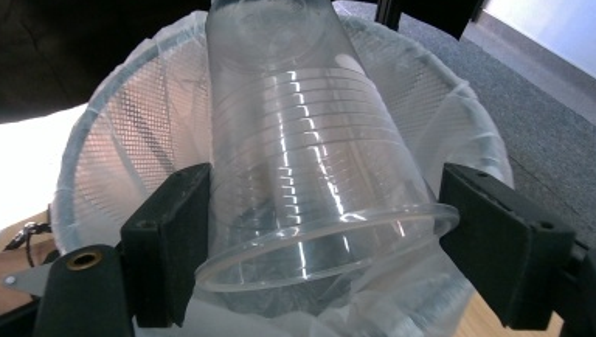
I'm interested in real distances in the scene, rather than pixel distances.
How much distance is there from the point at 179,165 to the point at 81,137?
0.341 feet

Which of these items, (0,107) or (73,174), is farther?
(0,107)

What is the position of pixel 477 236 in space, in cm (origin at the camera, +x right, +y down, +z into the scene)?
(4.4, 1.7, 8.2)

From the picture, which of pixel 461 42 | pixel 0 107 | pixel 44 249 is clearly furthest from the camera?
pixel 461 42

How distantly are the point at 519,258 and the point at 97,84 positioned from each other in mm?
1323

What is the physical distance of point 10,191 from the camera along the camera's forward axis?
1133mm

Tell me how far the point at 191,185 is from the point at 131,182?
0.166 meters

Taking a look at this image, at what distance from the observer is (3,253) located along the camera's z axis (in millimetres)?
348

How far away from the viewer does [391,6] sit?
137.0 cm

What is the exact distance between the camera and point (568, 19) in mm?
1379

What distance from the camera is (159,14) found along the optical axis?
40.95 inches

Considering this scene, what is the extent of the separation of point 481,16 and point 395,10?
62.2 cm

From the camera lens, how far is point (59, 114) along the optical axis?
1.234 meters

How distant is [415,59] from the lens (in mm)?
221

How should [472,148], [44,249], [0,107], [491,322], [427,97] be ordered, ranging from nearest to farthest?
1. [472,148]
2. [427,97]
3. [44,249]
4. [491,322]
5. [0,107]

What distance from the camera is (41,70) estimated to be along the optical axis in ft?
3.318

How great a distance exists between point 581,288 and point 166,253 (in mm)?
79

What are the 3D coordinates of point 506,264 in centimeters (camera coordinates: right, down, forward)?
(4.5, 2.1, 7.3)

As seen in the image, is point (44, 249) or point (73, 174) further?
point (44, 249)

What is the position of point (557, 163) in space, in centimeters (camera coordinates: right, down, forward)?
(95.3, -1.7, 123.3)

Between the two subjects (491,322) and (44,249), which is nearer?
(44,249)

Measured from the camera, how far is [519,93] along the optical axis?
1.436 metres

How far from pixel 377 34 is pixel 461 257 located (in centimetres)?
18.6
